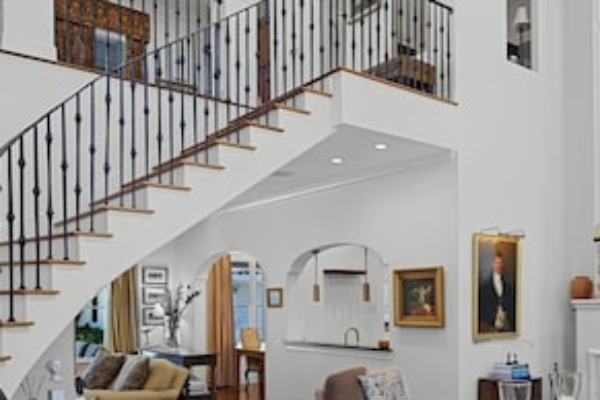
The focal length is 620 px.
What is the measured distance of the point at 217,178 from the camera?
4887 mm

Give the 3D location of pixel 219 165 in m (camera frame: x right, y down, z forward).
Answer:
(-0.57, -0.23, 4.92)

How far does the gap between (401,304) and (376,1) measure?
3313mm

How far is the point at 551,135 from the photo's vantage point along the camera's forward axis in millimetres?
6985

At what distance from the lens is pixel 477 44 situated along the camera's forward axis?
6.45 m

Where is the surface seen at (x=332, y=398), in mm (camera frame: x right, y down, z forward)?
(276, 1643, 5006)

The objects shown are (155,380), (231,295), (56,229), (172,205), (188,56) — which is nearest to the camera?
(172,205)

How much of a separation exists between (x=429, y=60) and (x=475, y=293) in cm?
237

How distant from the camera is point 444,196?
6.18 metres

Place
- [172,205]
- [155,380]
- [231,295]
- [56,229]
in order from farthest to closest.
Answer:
[231,295]
[155,380]
[56,229]
[172,205]

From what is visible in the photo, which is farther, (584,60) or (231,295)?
(231,295)

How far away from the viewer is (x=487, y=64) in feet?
21.4

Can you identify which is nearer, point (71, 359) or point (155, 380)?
point (71, 359)

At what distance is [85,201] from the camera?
19.5ft

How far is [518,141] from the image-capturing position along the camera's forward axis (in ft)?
21.8

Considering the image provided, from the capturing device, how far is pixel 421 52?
6.40 metres

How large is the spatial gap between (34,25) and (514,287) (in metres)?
5.03

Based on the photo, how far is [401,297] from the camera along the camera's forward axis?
21.4 feet

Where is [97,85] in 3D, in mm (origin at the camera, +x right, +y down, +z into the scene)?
(-1753, -978, 6211)

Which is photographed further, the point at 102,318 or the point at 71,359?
the point at 102,318

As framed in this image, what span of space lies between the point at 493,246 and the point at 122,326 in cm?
685

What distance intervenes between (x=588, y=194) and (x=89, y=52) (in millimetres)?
6790

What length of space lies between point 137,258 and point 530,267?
4.14 meters
